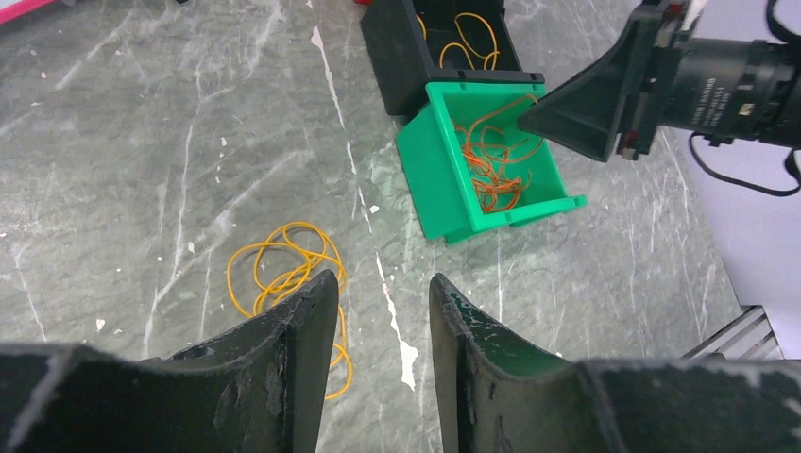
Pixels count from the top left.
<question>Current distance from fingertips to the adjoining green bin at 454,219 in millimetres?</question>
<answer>The adjoining green bin at 454,219 is 184 millimetres away.</answer>
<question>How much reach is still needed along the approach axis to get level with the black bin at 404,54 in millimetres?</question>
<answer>240 millimetres.</answer>
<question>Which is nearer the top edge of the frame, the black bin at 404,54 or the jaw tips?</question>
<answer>The black bin at 404,54 is nearer the top of the frame than the jaw tips.</answer>
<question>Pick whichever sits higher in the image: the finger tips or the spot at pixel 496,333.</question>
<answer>The finger tips are higher in the image.</answer>
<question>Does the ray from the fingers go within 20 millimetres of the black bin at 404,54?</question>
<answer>No</answer>
